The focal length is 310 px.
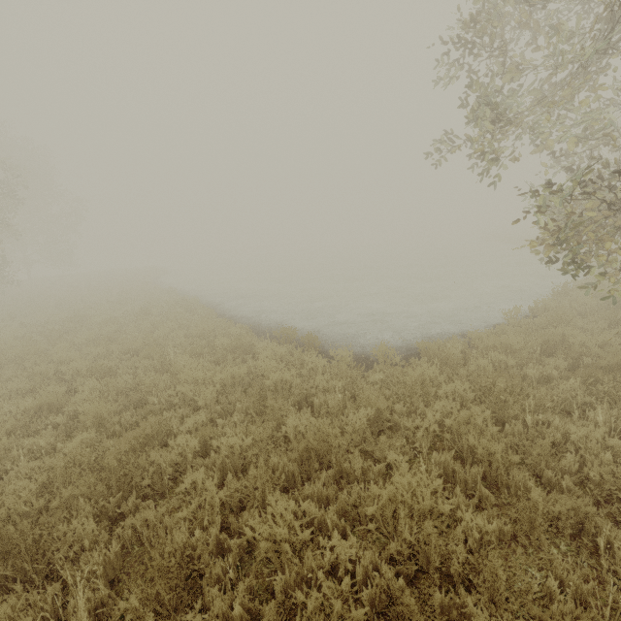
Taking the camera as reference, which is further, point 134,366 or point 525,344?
point 134,366

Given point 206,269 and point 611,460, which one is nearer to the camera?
point 611,460

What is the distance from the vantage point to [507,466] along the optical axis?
3785mm

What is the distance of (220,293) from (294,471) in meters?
16.8

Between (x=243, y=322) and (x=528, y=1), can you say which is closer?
(x=528, y=1)

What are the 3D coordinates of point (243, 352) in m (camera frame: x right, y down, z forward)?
(-1.75, 1.10, 8.07)

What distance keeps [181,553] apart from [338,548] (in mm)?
1557

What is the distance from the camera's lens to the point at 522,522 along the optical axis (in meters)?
3.08

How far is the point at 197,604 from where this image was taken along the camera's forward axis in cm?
250

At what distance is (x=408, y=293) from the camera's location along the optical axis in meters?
15.9

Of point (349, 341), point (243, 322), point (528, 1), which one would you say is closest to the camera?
point (528, 1)

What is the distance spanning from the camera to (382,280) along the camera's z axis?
20828 millimetres

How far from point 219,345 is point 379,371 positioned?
13.6 ft

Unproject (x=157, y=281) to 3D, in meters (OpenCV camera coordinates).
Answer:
(-13.93, -2.61, 28.30)

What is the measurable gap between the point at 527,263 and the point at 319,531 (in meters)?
24.0

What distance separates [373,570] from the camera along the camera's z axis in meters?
2.81

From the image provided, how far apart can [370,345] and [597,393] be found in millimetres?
4804

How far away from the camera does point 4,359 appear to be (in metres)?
8.66

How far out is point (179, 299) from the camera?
15.7 metres

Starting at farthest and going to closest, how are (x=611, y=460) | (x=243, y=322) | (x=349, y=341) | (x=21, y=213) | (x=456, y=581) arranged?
(x=21, y=213) → (x=243, y=322) → (x=349, y=341) → (x=611, y=460) → (x=456, y=581)
